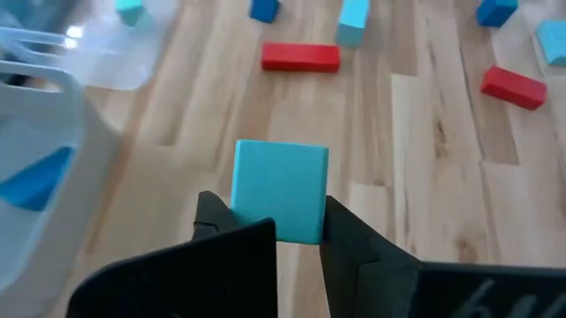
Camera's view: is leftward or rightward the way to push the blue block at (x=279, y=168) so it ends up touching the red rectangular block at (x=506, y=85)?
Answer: rightward
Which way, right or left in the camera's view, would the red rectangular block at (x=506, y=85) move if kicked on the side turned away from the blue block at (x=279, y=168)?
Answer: left
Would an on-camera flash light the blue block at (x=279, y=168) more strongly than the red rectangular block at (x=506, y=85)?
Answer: yes
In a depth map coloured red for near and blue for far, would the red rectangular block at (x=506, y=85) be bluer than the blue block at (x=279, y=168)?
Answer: yes
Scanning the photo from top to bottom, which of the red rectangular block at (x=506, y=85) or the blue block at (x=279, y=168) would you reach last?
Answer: the blue block
